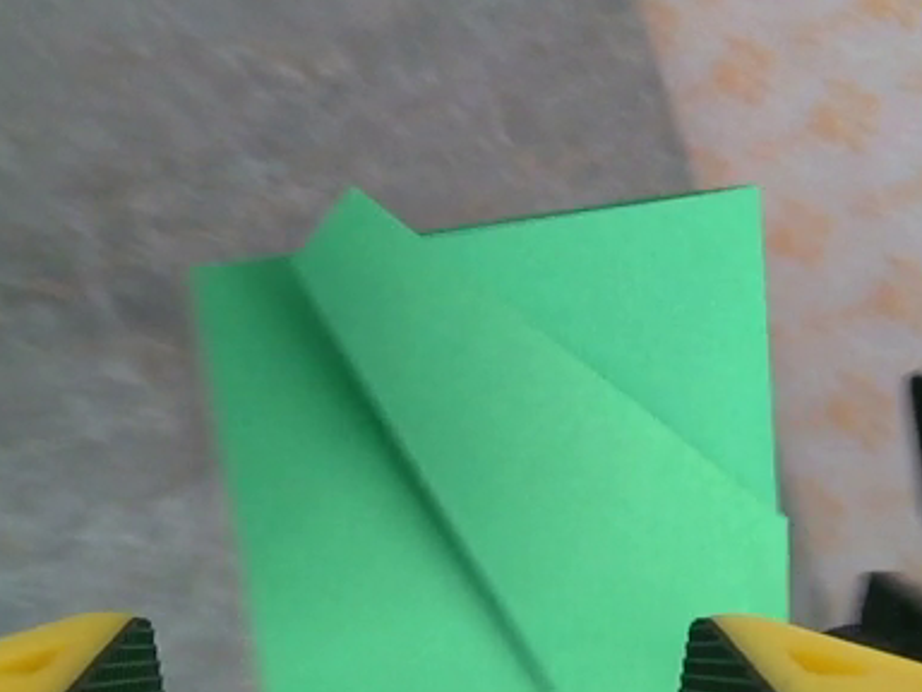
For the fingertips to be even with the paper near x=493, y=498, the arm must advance 5.2 centimetres.
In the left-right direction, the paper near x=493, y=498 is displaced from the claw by 1.1 centimetres right.
